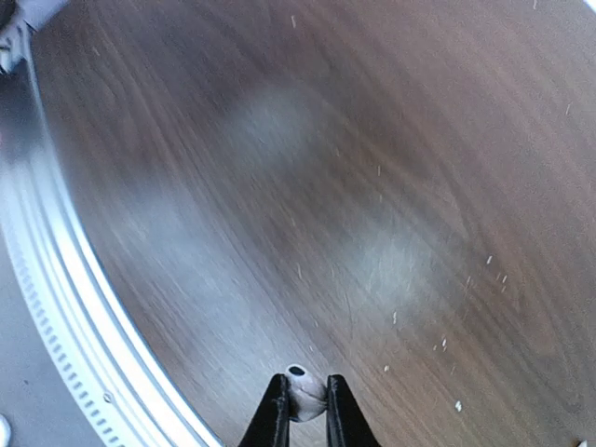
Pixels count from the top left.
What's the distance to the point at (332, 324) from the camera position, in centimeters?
around 23.0 cm

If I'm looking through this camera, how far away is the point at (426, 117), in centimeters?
around 24.5 cm

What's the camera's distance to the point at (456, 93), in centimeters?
around 24.6 cm

